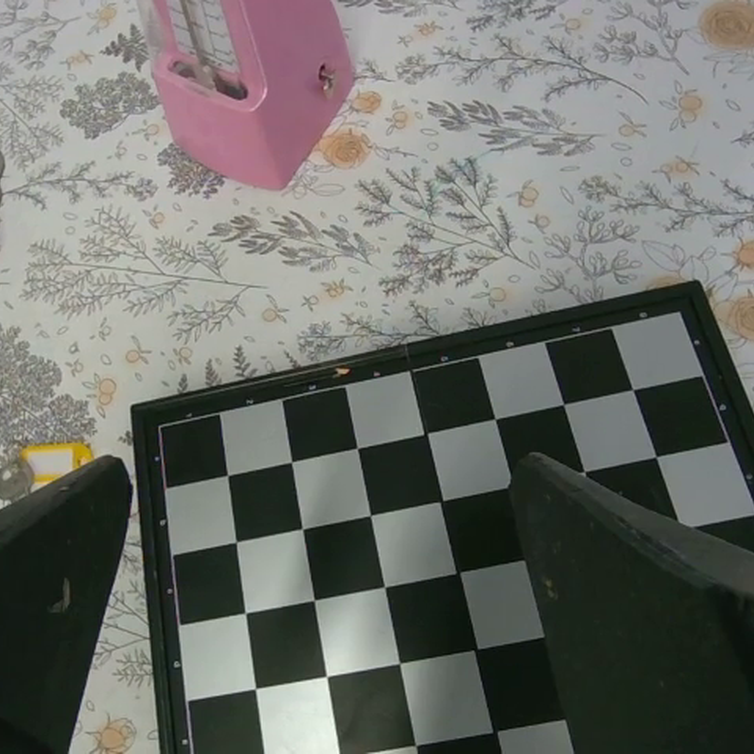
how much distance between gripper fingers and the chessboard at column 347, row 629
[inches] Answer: Around 8.1in.
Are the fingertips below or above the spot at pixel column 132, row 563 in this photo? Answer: Above.
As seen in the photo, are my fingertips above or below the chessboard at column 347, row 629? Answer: Above.
